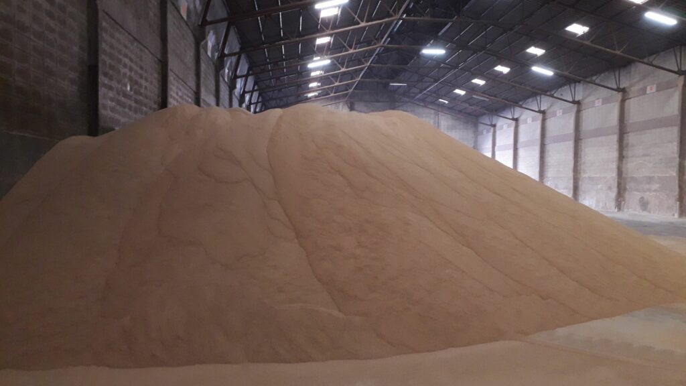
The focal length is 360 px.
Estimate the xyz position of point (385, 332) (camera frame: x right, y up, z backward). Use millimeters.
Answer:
(278, -913, -2365)

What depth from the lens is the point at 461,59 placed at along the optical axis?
1864cm

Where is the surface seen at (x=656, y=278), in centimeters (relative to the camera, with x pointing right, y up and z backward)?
(320, -87, -370)

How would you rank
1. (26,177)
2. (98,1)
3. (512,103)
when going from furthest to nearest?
(512,103), (98,1), (26,177)

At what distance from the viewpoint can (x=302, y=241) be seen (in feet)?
9.62

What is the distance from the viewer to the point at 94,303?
2.40 m

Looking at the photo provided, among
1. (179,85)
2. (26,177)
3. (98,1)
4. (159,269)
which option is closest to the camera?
(159,269)

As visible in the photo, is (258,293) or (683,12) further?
(683,12)

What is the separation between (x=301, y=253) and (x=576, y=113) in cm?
2003

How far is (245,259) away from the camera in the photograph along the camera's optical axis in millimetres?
2729

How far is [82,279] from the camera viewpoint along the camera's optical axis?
2.56 metres

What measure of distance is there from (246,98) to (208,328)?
20.5 m

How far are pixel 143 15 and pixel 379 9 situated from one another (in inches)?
396

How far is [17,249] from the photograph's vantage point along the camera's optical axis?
2775 millimetres

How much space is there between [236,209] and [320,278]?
1.03 meters

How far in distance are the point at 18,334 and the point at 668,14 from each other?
1563 cm

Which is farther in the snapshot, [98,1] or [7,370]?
[98,1]

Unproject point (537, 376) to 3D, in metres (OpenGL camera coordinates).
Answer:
(1.12, -1.05, -2.08)

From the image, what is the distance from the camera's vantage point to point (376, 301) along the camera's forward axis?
254 cm

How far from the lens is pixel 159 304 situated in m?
2.39

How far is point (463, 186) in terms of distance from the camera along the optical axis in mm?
4203

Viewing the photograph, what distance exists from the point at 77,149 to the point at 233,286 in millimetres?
3222

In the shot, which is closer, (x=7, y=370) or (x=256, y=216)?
(x=7, y=370)
